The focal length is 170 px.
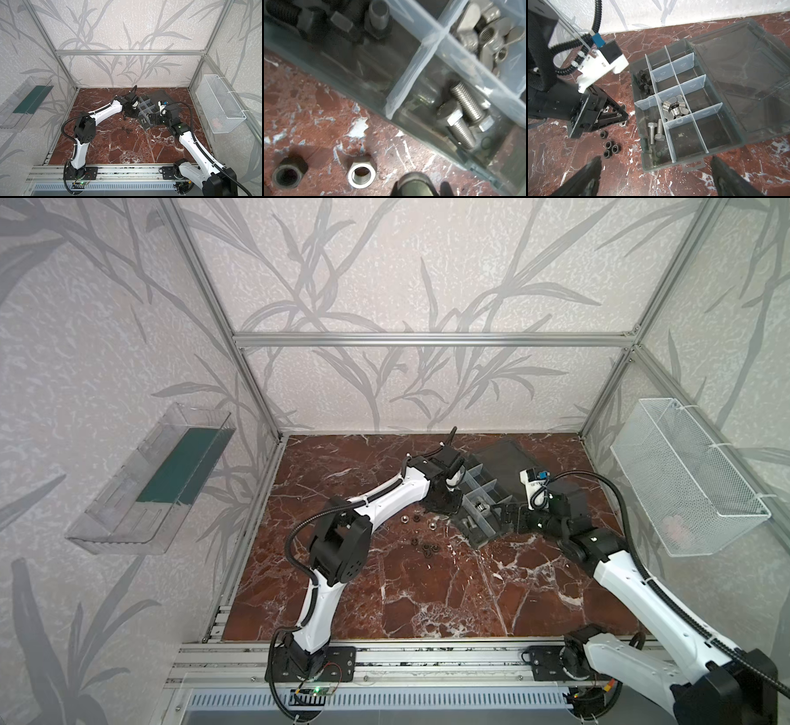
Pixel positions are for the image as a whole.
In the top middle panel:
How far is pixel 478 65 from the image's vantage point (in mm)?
106

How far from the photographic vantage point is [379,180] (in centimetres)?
17.8

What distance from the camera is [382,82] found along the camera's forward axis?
0.522 feet

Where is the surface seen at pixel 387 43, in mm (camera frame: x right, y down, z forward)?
(-5, -45, 153)

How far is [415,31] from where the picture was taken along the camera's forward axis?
0.137 meters

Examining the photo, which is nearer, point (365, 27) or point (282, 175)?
point (365, 27)

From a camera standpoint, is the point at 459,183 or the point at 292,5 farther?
the point at 459,183

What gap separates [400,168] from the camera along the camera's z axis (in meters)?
0.177

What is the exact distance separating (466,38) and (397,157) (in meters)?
0.124

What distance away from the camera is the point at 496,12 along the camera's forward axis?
13.6cm

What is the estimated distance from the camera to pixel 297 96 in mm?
159

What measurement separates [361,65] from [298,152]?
89mm

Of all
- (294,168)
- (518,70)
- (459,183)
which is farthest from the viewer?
(459,183)

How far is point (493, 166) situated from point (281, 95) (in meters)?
0.220

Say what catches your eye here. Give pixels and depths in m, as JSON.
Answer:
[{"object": "table", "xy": [264, 108], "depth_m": 0.159}, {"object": "loose nuts", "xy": [362, 175], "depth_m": 0.173}]

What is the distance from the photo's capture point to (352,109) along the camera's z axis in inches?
6.46

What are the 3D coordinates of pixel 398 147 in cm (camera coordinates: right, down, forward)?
(0.5, 4.7, 17.3)

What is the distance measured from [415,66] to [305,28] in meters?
0.077
